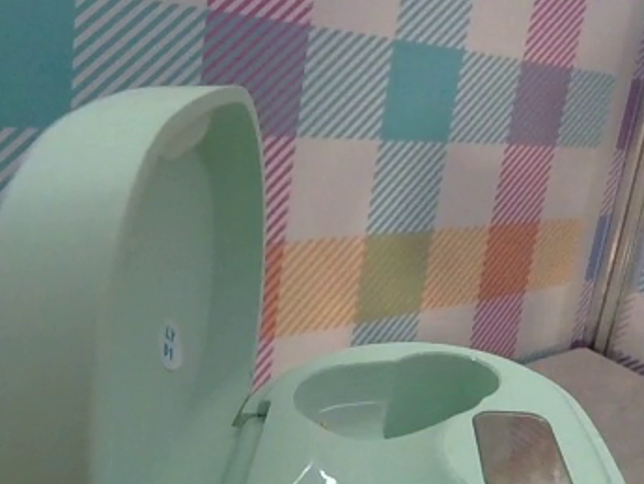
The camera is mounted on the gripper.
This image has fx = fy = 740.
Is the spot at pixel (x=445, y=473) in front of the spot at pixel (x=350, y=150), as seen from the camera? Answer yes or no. Yes.
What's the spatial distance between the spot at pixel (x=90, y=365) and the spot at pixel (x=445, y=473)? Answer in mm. 36 millimeters.
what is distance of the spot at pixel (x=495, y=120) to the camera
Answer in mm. 736 millimeters.
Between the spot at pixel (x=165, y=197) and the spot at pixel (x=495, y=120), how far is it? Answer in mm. 696 millimeters.
